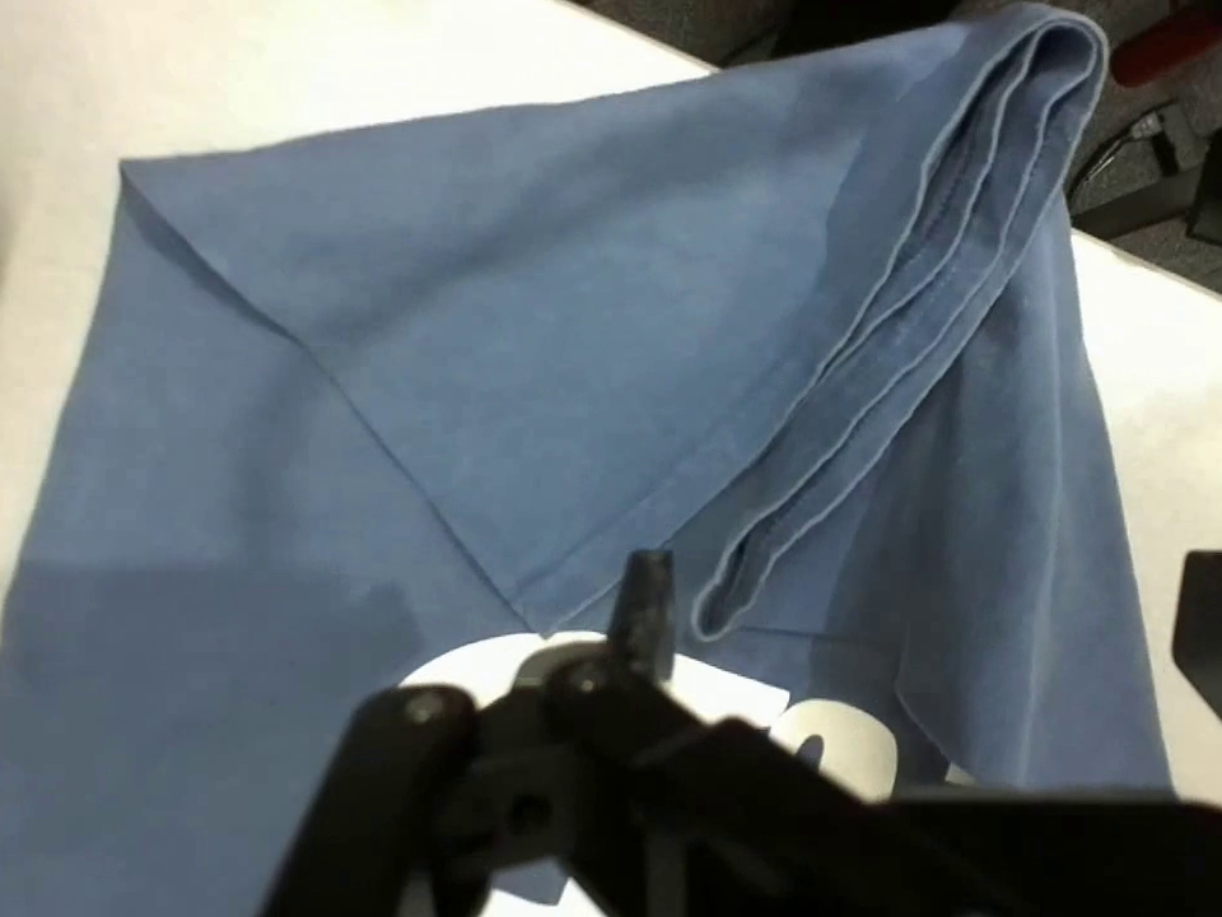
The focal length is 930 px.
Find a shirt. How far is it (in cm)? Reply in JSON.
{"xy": [471, 317], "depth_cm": 29.5}
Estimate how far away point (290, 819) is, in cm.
29.9
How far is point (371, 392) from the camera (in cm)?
29.4
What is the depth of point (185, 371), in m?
0.29
